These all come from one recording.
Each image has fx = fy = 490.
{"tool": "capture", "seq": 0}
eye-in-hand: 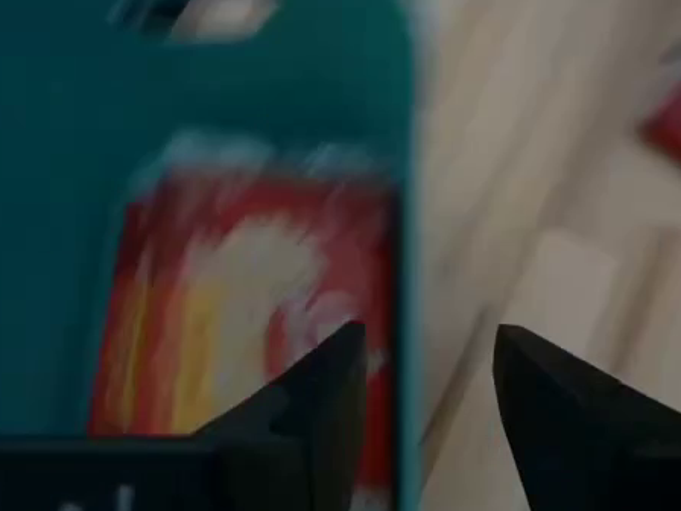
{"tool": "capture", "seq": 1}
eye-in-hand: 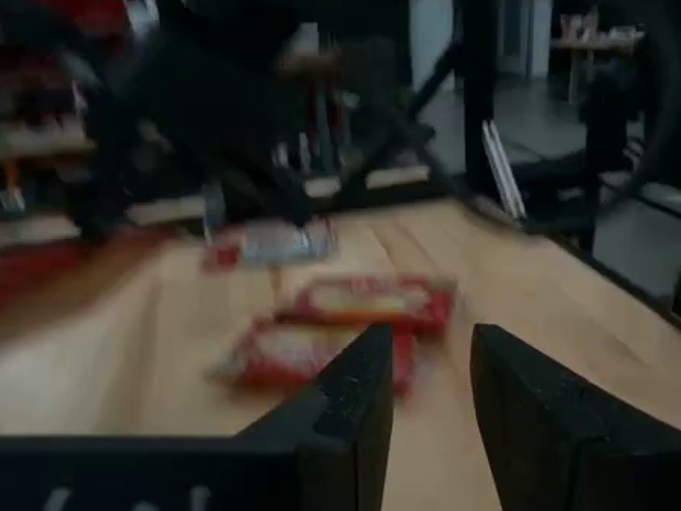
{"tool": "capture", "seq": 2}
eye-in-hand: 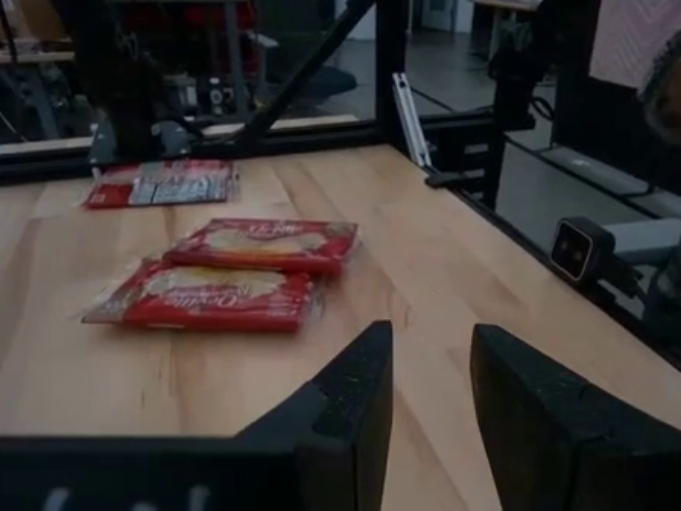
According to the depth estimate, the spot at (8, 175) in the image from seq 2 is 26.0 in from the camera.
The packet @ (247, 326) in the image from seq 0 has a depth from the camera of 7.9 in.
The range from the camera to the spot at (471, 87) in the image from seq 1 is 27.6 in.
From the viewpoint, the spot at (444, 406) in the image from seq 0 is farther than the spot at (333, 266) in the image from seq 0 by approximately 1.5 in.
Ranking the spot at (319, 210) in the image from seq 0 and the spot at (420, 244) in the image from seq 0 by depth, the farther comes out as the spot at (420, 244) in the image from seq 0.
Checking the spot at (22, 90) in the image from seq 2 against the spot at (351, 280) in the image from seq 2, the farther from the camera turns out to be the spot at (22, 90) in the image from seq 2.
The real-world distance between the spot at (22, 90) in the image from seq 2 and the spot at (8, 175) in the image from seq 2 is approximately 103.8 in.
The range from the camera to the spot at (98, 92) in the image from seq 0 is 8.4 in.
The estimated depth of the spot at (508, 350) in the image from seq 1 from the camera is 3.3 in.
